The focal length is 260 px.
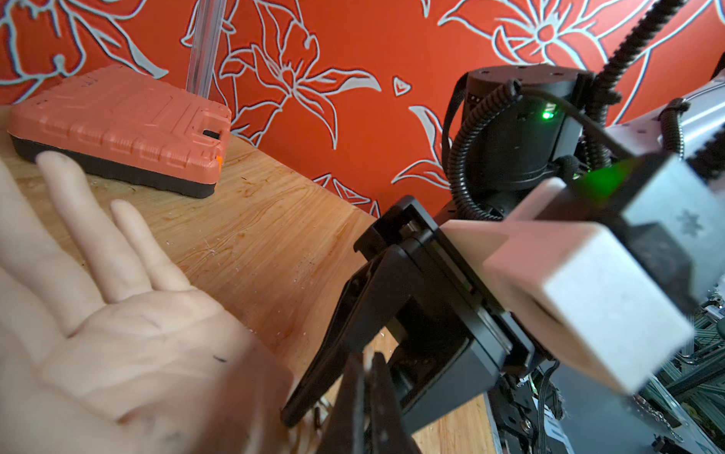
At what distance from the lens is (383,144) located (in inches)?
24.64

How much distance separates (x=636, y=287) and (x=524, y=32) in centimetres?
62.2

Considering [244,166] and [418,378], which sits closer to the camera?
[418,378]

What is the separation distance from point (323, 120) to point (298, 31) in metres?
0.182

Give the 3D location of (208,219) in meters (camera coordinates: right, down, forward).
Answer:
(-0.206, -0.010, 0.349)

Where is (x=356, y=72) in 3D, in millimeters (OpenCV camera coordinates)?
(-13, -329, 575)

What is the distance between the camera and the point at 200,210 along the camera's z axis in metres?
0.354

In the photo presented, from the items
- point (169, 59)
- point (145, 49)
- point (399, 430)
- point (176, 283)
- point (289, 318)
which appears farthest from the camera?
point (169, 59)

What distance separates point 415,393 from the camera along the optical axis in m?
0.119

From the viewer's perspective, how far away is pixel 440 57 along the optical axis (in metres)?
0.534

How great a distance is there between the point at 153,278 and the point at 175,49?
2.035ft

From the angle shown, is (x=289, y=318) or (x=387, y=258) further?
(x=289, y=318)

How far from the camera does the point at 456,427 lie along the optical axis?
0.281 meters

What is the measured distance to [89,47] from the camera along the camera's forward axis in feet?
1.354

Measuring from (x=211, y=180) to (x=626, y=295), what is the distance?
1.339ft

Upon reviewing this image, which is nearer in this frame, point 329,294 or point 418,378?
point 418,378

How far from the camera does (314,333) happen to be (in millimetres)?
289

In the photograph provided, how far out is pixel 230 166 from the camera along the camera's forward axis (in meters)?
0.479

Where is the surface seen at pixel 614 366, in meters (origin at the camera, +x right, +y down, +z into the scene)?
(0.059, 0.030, 0.060)

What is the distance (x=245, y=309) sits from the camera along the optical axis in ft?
0.896

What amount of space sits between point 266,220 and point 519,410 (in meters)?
0.421

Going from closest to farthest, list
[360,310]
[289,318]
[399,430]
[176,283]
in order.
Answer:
[399,430]
[360,310]
[176,283]
[289,318]

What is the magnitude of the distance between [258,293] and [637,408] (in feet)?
2.260
